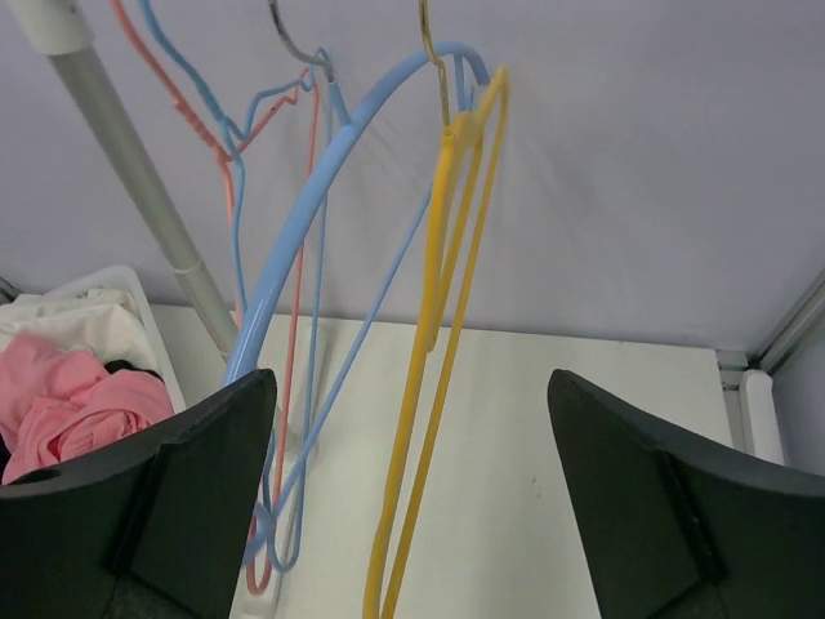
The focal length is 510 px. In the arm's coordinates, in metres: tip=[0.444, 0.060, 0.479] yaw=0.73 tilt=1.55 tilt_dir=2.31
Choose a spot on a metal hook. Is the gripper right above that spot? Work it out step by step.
Metal hook: pixel (316, 61)
Spot straight below the gripper: (465, 618)
Error right in the picture ≈ -0.092 m
Error up in the picture ≈ 0.362 m
Picture right, in the arm's axes = (cos(yaw), sin(yaw)) = (cos(0.73), sin(0.73)) = (0.745, 0.667)
Picture up, in the arm's axes = (-sin(yaw), cos(yaw)) = (-0.667, 0.745)
Move = error right × picture right + error up × picture up = -0.092 × (0.745, 0.667) + 0.362 × (-0.667, 0.745) = (-0.310, 0.208) m
New position = tip + move = (0.444, 0.060) + (-0.310, 0.208) = (0.134, 0.268) m
Length of the move = √((-0.310)² + 0.208²) = 0.373 m
Lined up (within 0.02 m)? 0.373 ≥ 0.02, so no
